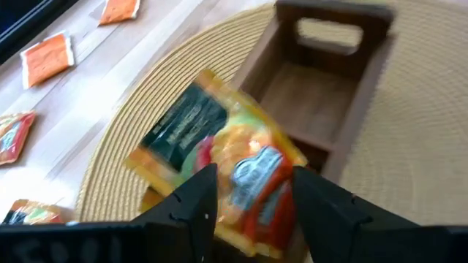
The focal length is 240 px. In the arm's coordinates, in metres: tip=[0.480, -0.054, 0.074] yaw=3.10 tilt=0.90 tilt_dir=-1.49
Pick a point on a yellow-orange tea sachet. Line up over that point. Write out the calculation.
Yellow-orange tea sachet: pixel (220, 156)
Where the gripper would land: (258, 175)
Offset right in the image ≈ -0.018 m
Offset up in the image ≈ 0.011 m
Image right, in the arm's axes = (cos(yaw), sin(yaw)) = (cos(3.10), sin(3.10)) = (-0.999, 0.042)
Image up, in the arm's axes = (-sin(yaw), cos(yaw)) = (-0.042, -0.999)
Move = offset right * image right + offset up * image up = -0.018 * (-0.999, 0.042) + 0.011 * (-0.042, -0.999) = (0.018, -0.012) m
Goal = tip + move = (0.480, -0.054) + (0.018, -0.012) = (0.498, -0.066) m
Distance to move = sqrt(0.018^2 + (-0.012)^2) = 0.022 m
Lined up before the move (within 0.02 m)? 0.022 >= 0.02, so no
